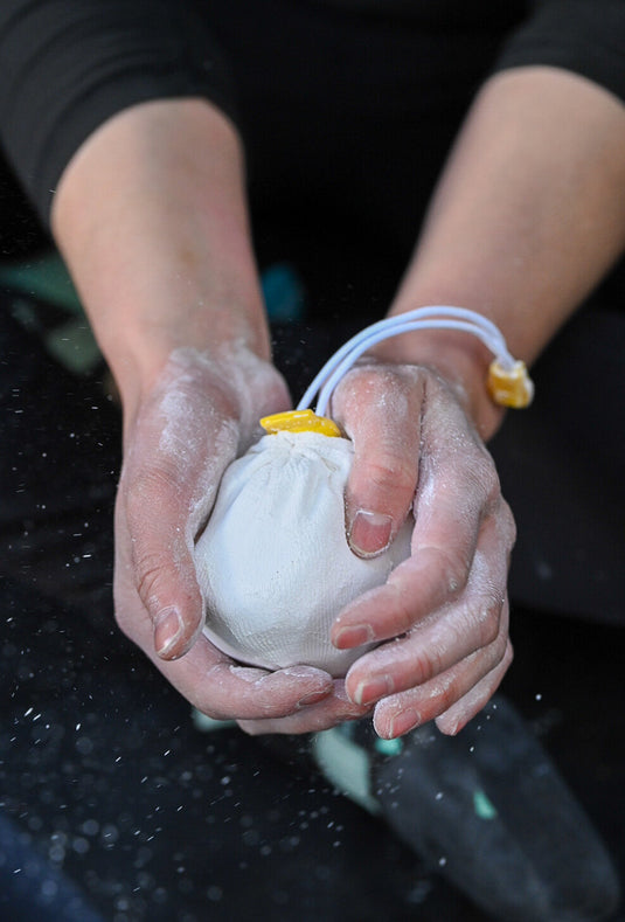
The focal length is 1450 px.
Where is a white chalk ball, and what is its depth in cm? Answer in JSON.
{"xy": [286, 555], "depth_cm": 46.9}
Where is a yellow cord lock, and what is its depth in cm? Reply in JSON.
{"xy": [299, 423], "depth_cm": 49.2}
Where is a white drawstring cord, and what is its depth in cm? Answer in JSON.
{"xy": [404, 326], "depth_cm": 51.4}
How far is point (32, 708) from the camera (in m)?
0.460
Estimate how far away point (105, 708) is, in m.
0.469
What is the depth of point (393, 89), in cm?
77.0
